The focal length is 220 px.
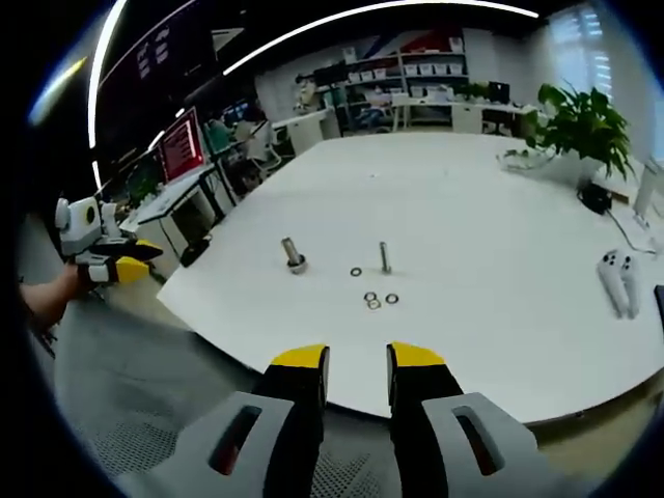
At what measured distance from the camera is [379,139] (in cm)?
100.0

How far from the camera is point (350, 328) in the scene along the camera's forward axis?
0.952 ft

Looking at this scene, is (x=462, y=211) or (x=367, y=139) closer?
(x=462, y=211)

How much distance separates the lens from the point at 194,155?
24.05 inches

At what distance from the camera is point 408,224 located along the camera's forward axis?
17.12 inches

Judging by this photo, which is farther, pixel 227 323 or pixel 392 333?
pixel 227 323

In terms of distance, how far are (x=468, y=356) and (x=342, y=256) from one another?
27.2cm

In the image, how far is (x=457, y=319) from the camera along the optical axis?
0.261m

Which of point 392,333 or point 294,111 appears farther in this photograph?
point 294,111

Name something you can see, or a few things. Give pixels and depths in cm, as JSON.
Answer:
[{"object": "bolt", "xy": [385, 257], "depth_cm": 33.0}, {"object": "table", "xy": [467, 208], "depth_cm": 43.5}, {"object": "stud", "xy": [292, 254], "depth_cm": 37.7}, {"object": "others", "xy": [376, 301], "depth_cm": 31.5}]

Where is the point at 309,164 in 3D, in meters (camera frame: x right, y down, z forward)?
(-0.169, -0.368, 0.895)

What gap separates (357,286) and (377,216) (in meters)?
0.195

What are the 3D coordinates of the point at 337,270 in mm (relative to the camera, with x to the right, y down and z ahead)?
(-19, 36, 381)

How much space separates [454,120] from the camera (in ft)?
7.451

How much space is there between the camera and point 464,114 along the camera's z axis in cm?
214.9

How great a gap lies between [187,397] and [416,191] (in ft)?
2.138

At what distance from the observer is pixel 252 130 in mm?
2189

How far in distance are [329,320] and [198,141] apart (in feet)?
2.473
